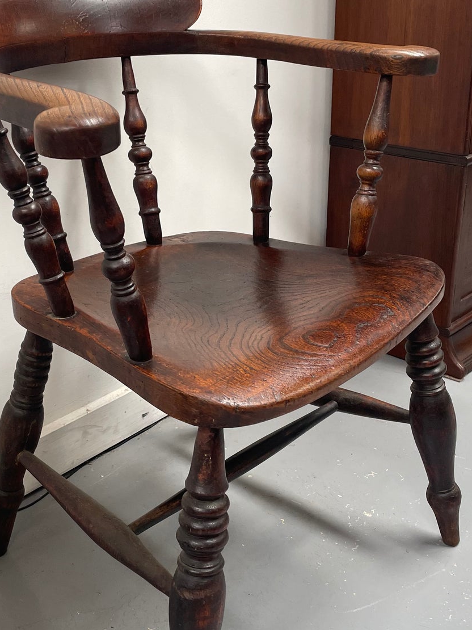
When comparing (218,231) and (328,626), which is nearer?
(328,626)

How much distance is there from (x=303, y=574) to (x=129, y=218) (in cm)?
72

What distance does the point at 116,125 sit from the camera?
0.72 m

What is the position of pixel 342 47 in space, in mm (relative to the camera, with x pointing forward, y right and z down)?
(1121, 150, -376)

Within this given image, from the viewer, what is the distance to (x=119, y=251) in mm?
793

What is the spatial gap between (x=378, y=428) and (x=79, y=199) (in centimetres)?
78

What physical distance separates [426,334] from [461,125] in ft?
2.15

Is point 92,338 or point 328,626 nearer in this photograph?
point 92,338

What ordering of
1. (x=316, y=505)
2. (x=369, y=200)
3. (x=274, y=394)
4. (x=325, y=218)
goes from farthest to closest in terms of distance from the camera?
(x=325, y=218)
(x=316, y=505)
(x=369, y=200)
(x=274, y=394)

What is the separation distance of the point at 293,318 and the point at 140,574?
0.37 m

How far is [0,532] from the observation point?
1.26 meters

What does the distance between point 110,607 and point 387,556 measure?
0.45 metres

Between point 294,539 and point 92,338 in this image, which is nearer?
point 92,338

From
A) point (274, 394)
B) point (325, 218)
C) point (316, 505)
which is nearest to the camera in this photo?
point (274, 394)

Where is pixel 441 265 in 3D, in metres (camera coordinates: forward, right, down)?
(1.79, 0.46, -0.11)

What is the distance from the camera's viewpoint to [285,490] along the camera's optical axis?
57.6 inches

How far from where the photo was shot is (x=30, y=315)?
103cm

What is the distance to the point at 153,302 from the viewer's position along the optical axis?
1056 millimetres

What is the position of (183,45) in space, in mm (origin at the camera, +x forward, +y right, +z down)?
(1281, -86, -440)

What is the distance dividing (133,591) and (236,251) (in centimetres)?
56

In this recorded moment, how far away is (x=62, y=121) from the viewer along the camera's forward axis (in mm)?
686

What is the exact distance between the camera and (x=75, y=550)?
132 cm

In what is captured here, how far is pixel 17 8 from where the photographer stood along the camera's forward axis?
1.05 metres
